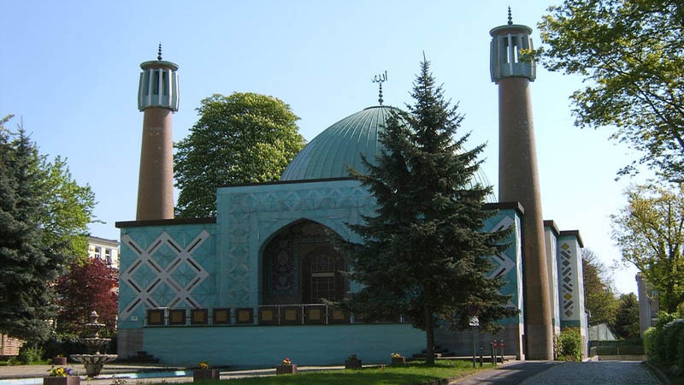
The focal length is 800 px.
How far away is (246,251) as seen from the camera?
33906 millimetres

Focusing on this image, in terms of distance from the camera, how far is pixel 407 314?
24.0m

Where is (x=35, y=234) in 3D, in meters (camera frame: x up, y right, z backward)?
(-1.54, -11.15, -29.23)

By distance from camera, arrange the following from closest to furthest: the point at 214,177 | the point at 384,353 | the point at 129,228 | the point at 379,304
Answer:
the point at 379,304
the point at 384,353
the point at 129,228
the point at 214,177

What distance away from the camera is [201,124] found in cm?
5031

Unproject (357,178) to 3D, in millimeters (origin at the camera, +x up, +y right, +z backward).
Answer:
(428, 480, -24406)

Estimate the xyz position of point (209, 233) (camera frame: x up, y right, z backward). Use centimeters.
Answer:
(-179, -573, -3466)

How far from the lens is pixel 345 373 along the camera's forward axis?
784 inches

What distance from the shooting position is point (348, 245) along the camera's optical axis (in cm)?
2430

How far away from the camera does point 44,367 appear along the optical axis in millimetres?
28016

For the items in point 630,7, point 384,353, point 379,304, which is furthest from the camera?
point 384,353

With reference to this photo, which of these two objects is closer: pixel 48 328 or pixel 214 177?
pixel 48 328

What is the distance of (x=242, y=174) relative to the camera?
48.2 m

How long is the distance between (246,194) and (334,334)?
7.86 metres

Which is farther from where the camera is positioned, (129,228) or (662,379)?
(129,228)

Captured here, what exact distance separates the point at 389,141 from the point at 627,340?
4753 centimetres

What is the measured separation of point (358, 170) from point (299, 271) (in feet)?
17.5

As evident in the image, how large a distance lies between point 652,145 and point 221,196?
20.3 metres

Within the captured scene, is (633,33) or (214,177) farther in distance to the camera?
(214,177)

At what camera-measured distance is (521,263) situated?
34000 mm

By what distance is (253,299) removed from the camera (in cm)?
3334

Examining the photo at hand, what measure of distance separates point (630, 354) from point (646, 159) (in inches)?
1711

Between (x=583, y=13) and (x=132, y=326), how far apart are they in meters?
24.1
